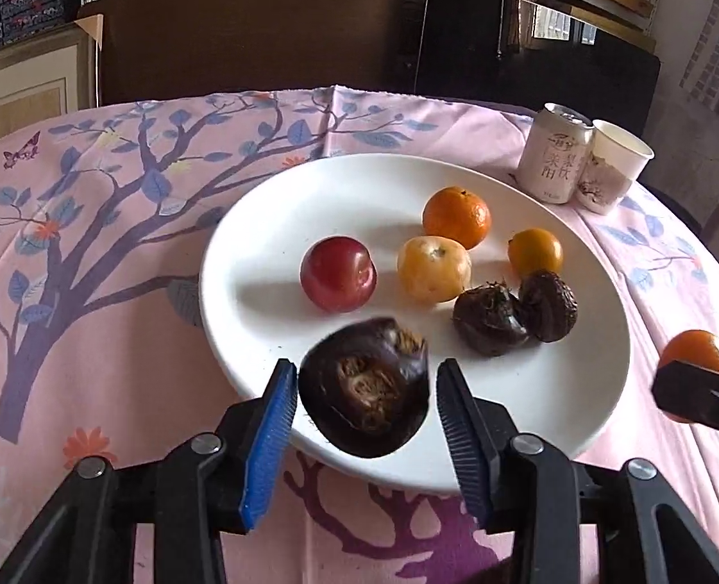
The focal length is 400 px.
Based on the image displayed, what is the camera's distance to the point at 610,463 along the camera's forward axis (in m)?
0.173

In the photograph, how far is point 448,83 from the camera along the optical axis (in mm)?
948

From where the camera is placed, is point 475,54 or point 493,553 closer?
point 493,553

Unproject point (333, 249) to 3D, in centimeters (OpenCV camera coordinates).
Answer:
(-1.3, -2.2, 19.9)

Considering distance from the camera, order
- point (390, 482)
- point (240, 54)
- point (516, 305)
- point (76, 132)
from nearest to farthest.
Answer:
1. point (390, 482)
2. point (516, 305)
3. point (76, 132)
4. point (240, 54)

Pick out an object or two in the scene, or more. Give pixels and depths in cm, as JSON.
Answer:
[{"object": "white plate", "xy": [576, 403], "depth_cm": 18.1}, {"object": "red plum", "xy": [337, 273], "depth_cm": 19.7}, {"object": "dark wrinkled fruit", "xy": [365, 387], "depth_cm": 10.8}, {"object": "yellow fruit", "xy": [433, 268], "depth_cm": 21.4}]

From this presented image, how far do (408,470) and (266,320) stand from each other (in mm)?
109

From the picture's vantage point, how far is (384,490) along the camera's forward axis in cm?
16.0

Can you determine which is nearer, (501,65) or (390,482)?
(390,482)

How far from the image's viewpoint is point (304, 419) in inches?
5.87

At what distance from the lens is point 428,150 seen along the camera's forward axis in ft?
1.286

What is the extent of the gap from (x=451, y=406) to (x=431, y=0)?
1.034m

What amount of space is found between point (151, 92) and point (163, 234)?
86.8 centimetres

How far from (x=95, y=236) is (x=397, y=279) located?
22.2cm

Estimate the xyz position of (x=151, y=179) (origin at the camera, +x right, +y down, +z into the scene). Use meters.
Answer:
(-0.183, -0.097, 0.302)

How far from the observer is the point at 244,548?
0.134 meters

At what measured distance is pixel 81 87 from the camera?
0.717 meters

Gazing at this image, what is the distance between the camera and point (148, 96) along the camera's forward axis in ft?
2.786
